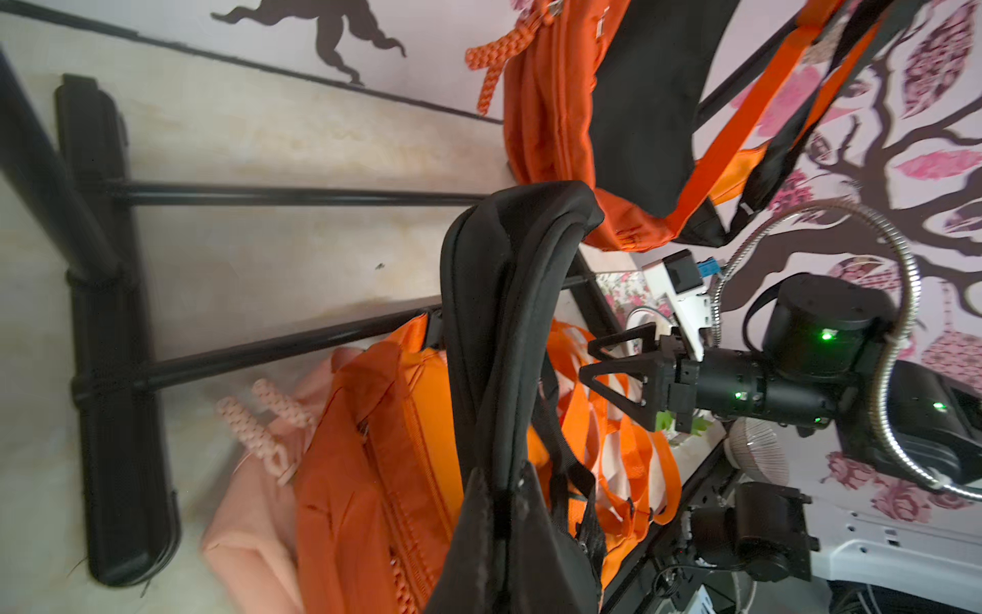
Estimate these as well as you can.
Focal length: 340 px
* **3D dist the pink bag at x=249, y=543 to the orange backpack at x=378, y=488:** 87 millimetres.
